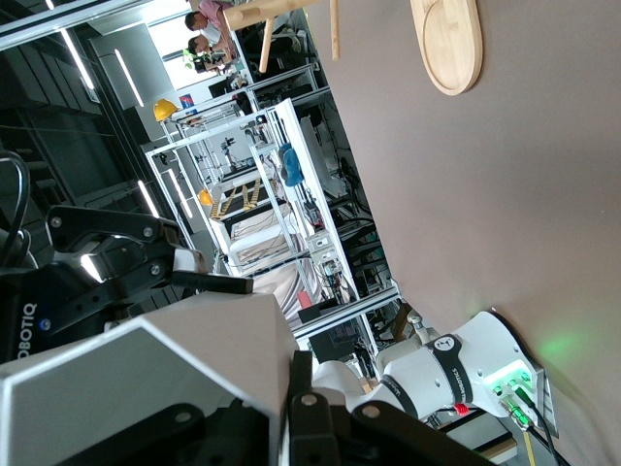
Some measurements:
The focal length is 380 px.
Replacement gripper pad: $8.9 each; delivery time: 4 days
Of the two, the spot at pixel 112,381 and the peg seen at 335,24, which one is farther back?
the peg seen at 335,24
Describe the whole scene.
A tilted view from a robot's wrist shows black gripper parts and a large pale, box-like shape in the foreground, beside a plain brownish-grey surface with light wooden items at the top. A white robot arm with a green glow stands at the lower right. Behind is a workshop or lab with metal frames, cables, strip lights and people in the distance.
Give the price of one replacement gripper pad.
$8.9
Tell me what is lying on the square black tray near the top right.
The tray near the top right is actually light wood with a rounded end, not square and black, and nothing is visible on it.
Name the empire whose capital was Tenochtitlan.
The Aztec Empire
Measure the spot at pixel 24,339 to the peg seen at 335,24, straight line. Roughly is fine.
roughly 0.52 metres
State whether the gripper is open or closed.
Open, with its fingers apart
